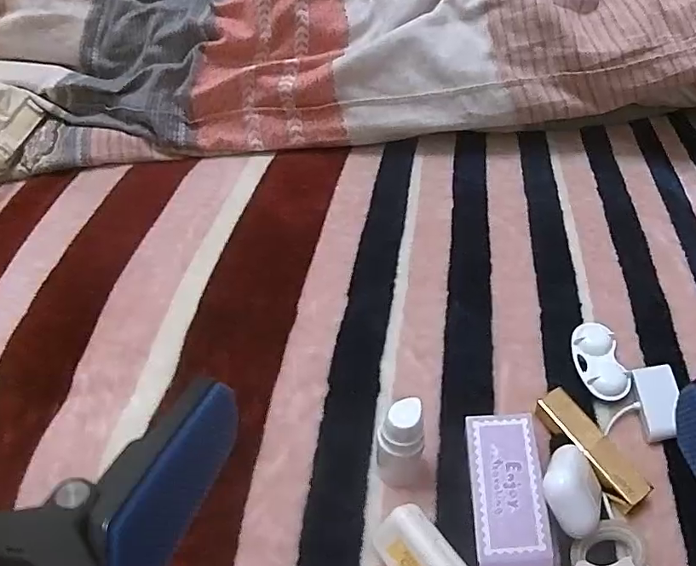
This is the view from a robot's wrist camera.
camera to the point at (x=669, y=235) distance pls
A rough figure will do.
39 cm.
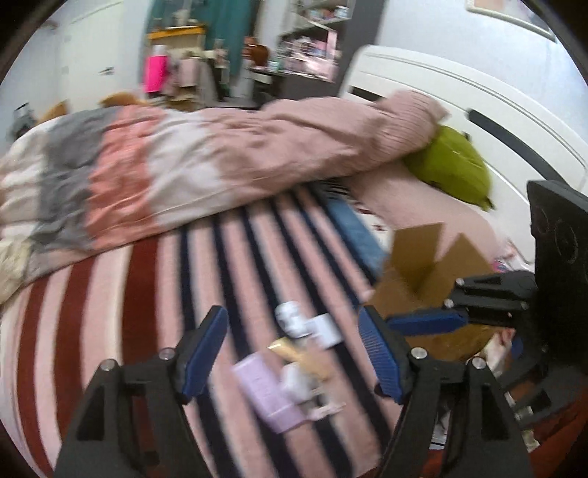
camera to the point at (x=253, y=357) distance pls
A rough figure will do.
26 cm.
